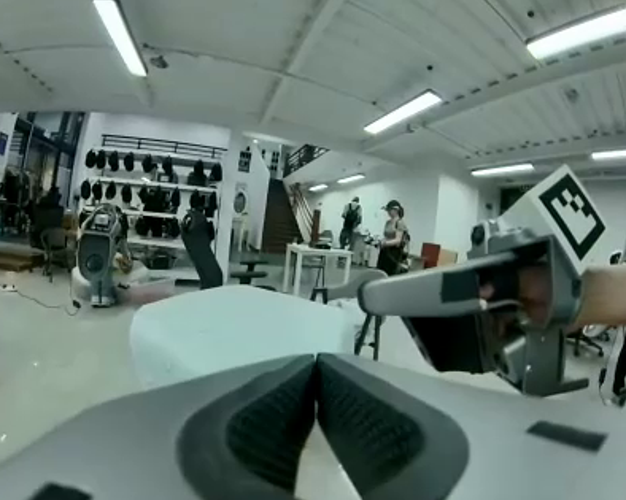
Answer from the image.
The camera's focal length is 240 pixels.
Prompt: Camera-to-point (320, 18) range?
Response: 1.39m

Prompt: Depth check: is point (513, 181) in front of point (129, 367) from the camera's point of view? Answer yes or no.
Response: no

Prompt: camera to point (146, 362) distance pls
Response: 0.50m

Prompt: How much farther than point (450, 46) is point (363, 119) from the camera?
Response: 1.87m

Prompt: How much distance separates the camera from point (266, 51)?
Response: 2.05m

